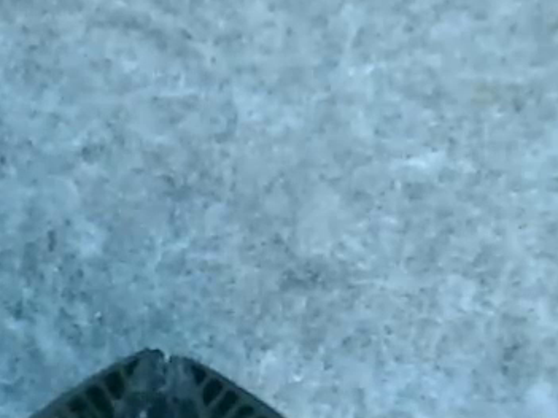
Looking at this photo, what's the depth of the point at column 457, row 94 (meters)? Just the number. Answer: 0.15
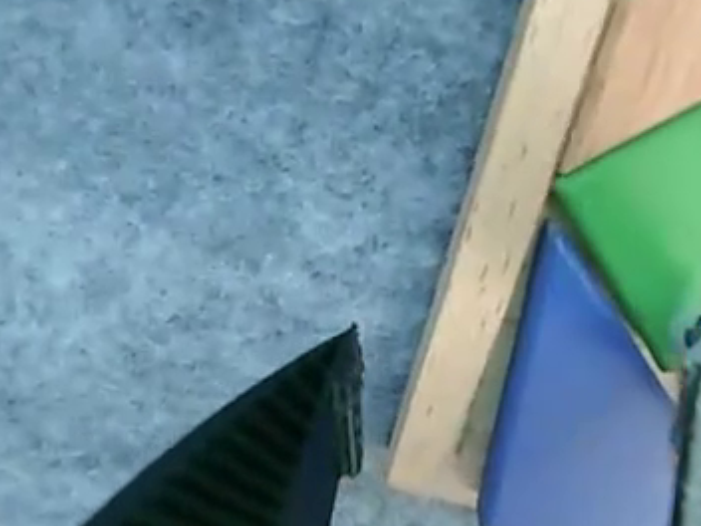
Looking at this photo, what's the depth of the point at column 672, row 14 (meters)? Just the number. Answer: 0.11
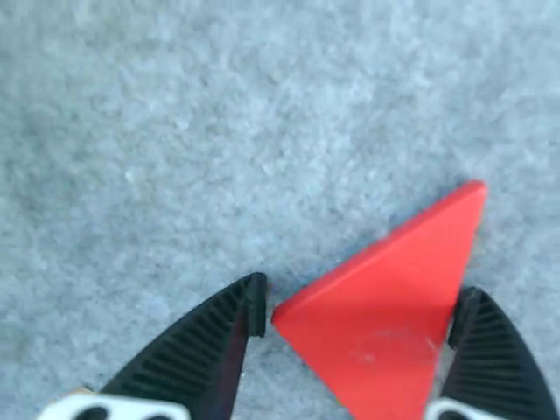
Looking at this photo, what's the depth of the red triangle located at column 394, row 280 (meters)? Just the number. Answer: 0.11
